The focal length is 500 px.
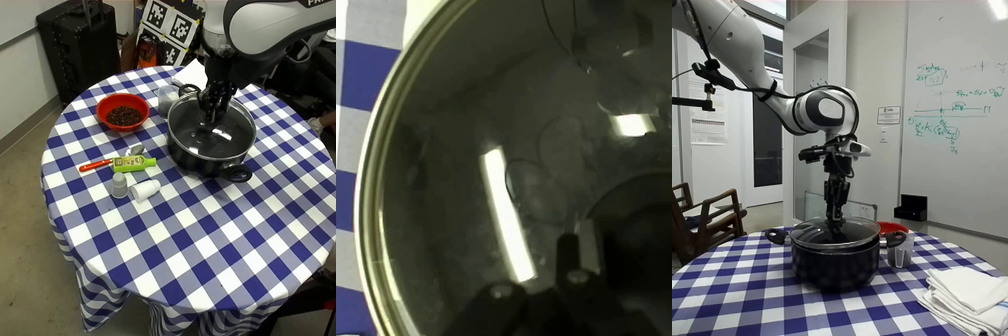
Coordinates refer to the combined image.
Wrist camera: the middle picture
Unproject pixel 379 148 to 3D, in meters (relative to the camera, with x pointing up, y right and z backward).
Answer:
(0.008, -0.050, -0.216)

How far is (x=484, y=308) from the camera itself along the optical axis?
111mm

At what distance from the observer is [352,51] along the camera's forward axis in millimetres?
347

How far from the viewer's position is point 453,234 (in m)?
0.216

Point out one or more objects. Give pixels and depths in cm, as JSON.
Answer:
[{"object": "lid", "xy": [561, 95], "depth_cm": 20.2}, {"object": "dark knob", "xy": [669, 244], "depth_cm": 14.3}]

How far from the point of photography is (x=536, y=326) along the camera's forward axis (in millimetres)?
113

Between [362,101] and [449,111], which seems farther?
[362,101]

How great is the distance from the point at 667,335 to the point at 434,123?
12.5 cm

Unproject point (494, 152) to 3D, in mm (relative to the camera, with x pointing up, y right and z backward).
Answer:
(6, -3, -210)

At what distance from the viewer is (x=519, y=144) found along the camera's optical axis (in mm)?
207

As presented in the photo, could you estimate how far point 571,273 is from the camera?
0.409 ft

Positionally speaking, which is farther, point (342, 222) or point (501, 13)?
point (342, 222)

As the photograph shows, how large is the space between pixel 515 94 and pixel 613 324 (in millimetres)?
127

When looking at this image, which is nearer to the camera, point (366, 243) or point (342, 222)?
point (366, 243)

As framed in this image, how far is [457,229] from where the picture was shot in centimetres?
21.6

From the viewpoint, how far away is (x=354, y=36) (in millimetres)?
345

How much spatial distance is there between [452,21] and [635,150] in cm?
8.8

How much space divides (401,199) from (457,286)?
44 millimetres
